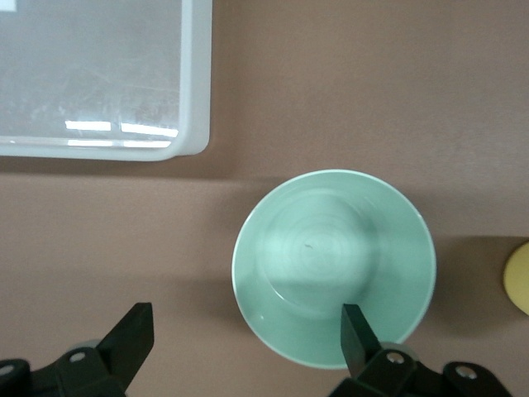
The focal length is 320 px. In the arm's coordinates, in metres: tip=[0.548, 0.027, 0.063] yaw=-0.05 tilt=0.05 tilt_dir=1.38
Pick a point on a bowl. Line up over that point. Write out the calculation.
Bowl: pixel (335, 237)
Spot straight below the gripper: (249, 303)
Offset right in the picture ≈ 0.059 m
Offset up in the picture ≈ 0.033 m
Picture right, in the arm's axes = (cos(yaw), sin(yaw)) = (cos(-0.05), sin(-0.05)) = (0.999, -0.050)
Picture up, in the arm's axes = (-sin(yaw), cos(yaw)) = (0.050, 0.999)
Move = offset right × picture right + offset up × picture up = 0.059 × (0.999, -0.050) + 0.033 × (0.050, 0.999) = (0.061, 0.030) m
Target = tip + move = (0.548, 0.027) + (0.061, 0.030) = (0.609, 0.057) m
Length of the move = √(0.061² + 0.030²) = 0.068 m
Lined up already (within 0.02 m)? 0.068 ≥ 0.02, so no
